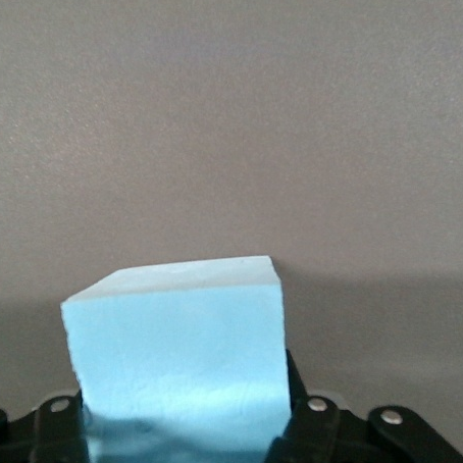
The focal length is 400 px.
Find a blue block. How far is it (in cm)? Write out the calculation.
Position in the image: (177, 344)
Endpoints: (78, 380), (286, 363)
Span in pixels = √((286 − 78)² + (380 − 363)²) = 209 px
Physical span ≈ 6.0 cm
Distance from the camera = focal length × physical span / span in pixels = 400 × 6.0 / 209 = 11.5 cm
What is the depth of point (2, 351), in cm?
16.1
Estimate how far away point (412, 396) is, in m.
0.16
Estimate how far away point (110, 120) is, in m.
0.16
